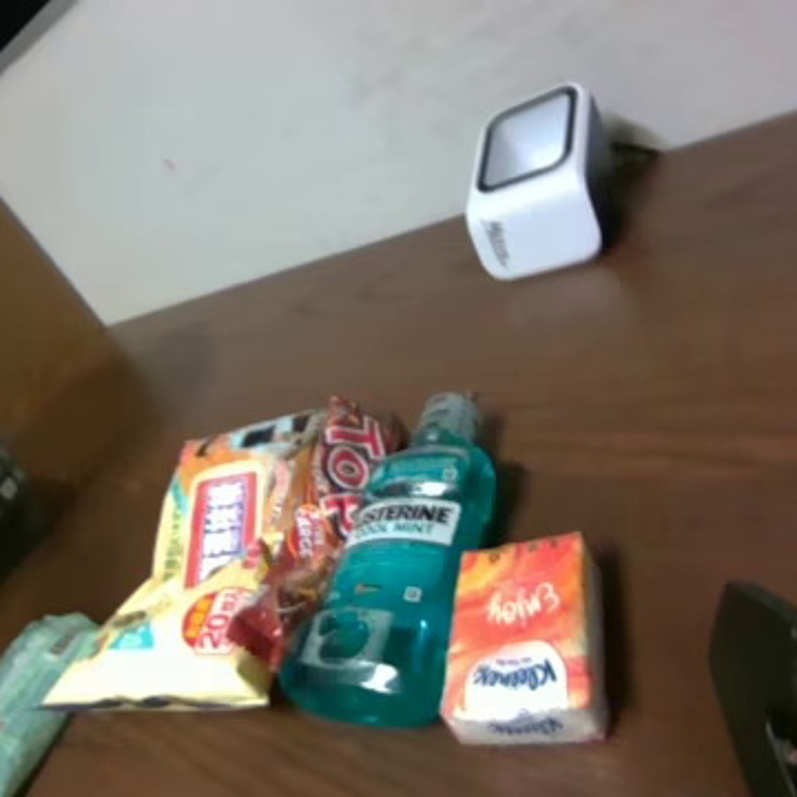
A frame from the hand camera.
To face the pale green packet at (14, 727) head-on, the hand should translate 17 cm left and 25 cm down.
The TCP must translate sideways to align with the orange packet at (525, 634), by 7 cm right.
In camera coordinates, the mouthwash bottle at (364, 667) has a depth of 27 cm.
The along-axis distance from the fingertips to the orange packet at (525, 634) works out to 12 cm.
The gripper's remaining advance to be level with the pale green packet at (14, 727) is 20 cm.
The alignment correction needed for the mouthwash bottle at (364, 667) in the gripper frame is 1 cm right and 14 cm down.
